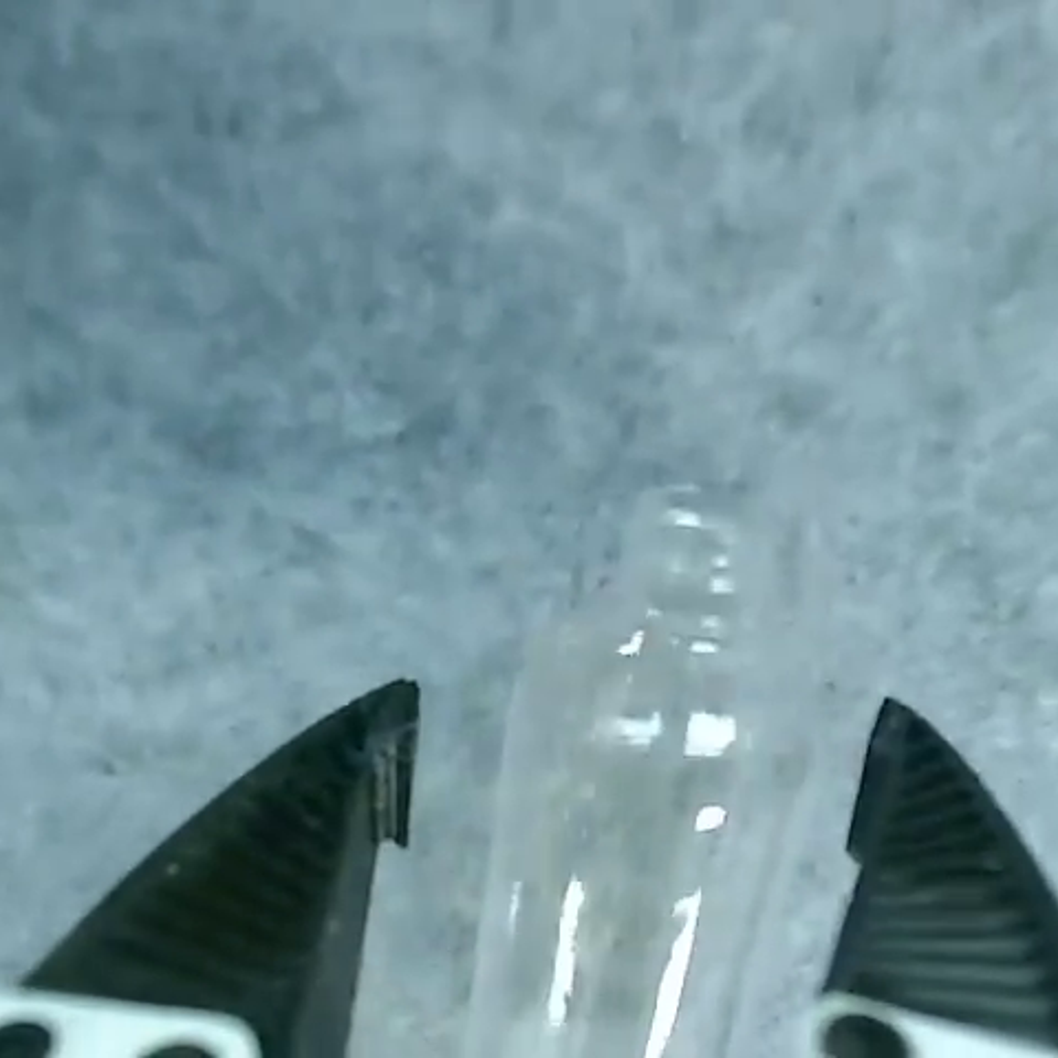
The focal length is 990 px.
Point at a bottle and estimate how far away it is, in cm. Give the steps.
Location: (653, 770)
Opposite edges: (503, 761), (805, 804)
Size in the image = √((805 − 503)² + (804 − 761)²) = 305 px
Actual size ≈ 4.7 cm
Distance from the camera = focal length × actual size / size in the image = 990 × 4.7 / 305 = 15.3 cm
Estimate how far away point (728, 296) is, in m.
0.13
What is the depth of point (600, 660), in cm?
14.8
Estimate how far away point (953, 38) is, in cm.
11.9
